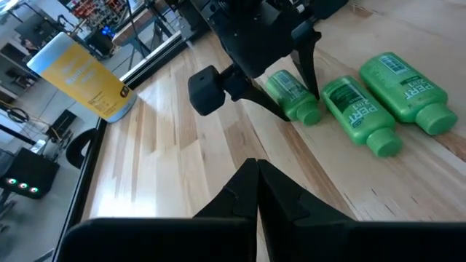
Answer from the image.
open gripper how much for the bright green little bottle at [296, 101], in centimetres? 3.6
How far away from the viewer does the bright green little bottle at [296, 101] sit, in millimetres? 265
